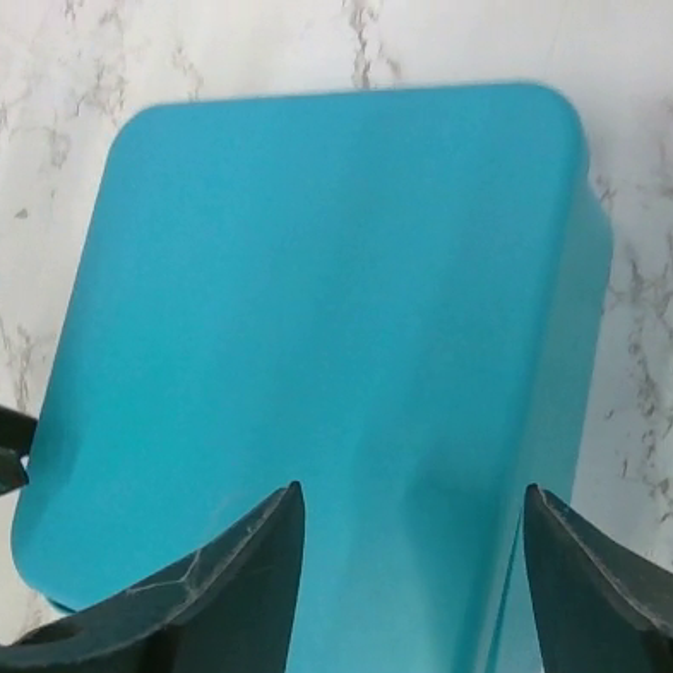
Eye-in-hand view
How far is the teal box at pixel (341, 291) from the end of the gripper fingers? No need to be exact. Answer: 8 cm.
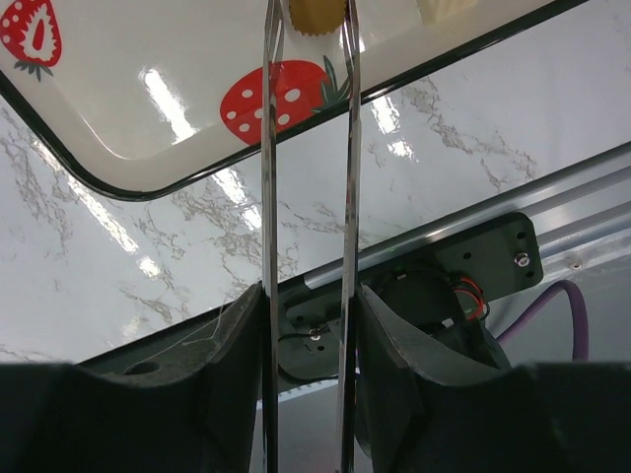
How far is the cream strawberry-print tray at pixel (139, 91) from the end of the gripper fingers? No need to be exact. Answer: 17 cm.
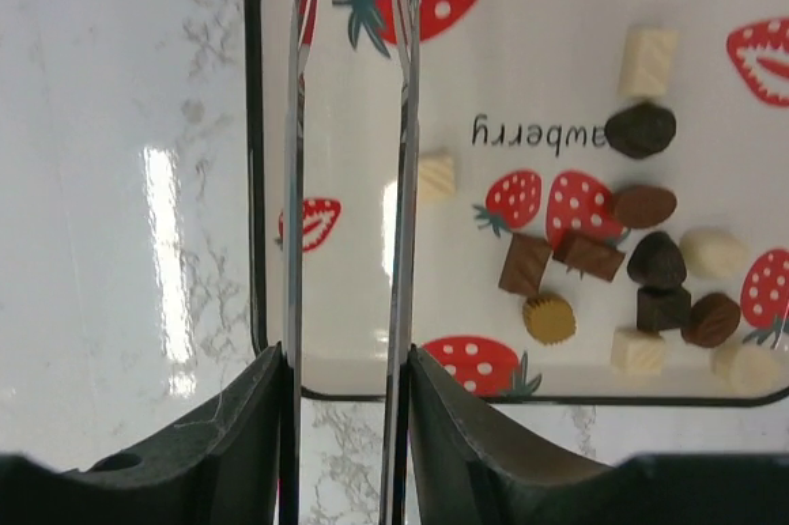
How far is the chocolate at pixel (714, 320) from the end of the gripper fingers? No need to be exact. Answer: 28 cm.
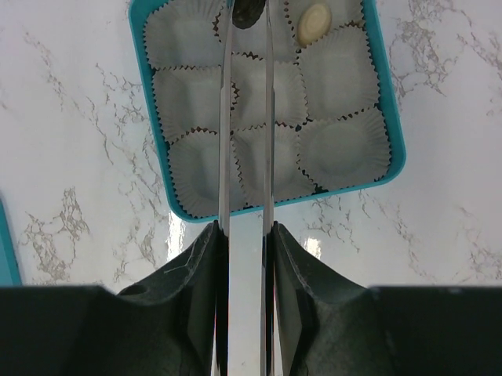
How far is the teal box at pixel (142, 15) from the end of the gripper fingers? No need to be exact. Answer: 21 cm.
